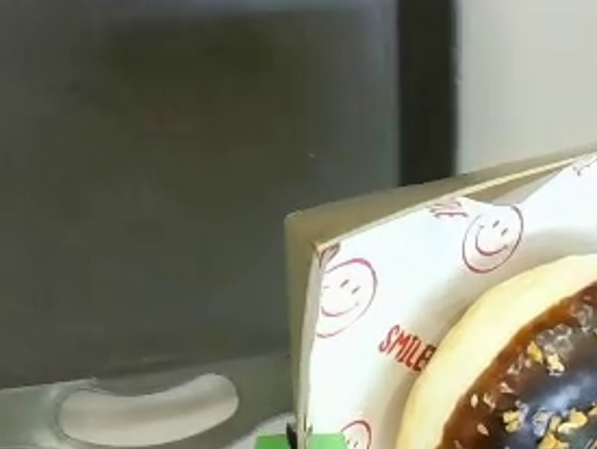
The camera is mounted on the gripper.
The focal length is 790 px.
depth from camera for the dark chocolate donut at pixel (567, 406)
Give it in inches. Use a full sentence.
The dark chocolate donut at pixel (567, 406) is at a depth of 6.2 inches.

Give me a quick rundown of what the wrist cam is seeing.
An open box lined with white paper printed with red smiley faces sits at the right, holding a round pastry with dark glossy topping and chopped bits. Behind it is a large dark grey panel, with a pale wall at the upper right. A bit of bright green shows at the bottom edge.

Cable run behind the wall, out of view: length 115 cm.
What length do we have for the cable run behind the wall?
115 cm

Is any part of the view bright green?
Yes, there's a bright green patch at the bottom edge.

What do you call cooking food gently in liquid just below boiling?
Simmering

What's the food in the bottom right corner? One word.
Donut

